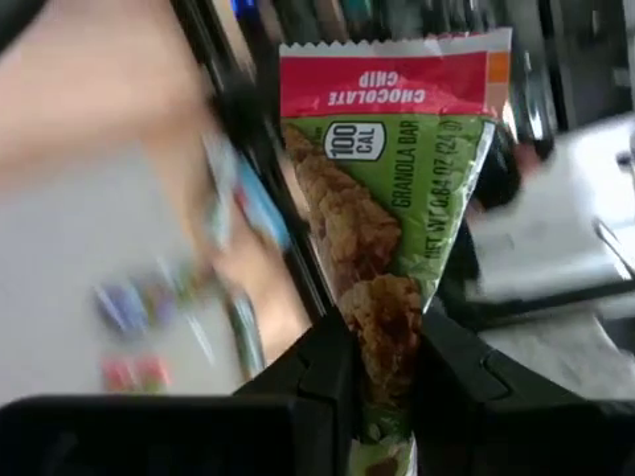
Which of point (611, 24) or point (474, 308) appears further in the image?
point (611, 24)

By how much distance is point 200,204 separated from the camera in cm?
45.5

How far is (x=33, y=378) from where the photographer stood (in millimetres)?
253

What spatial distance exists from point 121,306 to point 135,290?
0.067 feet

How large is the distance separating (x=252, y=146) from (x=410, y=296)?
531mm

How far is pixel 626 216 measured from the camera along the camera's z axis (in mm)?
3407

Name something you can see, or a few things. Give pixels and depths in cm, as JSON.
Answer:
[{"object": "red-green granola bar", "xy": [386, 198], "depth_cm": 8.3}]

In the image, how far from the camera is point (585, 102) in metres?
3.23

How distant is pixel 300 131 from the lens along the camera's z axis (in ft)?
0.29

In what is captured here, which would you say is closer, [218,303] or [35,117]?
[35,117]

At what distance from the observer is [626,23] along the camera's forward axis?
3012 mm

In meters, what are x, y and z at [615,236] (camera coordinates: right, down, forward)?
(2.495, -0.017, 3.415)

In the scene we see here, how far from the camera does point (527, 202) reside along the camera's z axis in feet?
11.65

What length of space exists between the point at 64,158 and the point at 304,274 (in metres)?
0.38

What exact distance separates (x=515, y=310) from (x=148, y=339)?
18.63 inches

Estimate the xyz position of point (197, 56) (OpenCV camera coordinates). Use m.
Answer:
(-0.145, -0.221, 0.530)

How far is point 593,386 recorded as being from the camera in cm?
254.9

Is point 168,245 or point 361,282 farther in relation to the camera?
point 168,245
